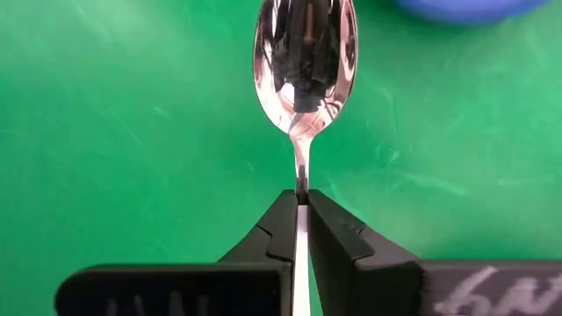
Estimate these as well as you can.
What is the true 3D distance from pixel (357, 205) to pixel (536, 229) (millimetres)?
~94 millimetres

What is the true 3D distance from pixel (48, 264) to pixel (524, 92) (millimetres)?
~314 millimetres

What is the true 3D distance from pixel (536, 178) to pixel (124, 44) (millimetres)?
~242 millimetres

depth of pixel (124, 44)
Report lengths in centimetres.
~17.1 centimetres

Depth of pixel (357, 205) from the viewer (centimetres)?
~16.0 centimetres

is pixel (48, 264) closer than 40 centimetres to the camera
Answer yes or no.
Yes

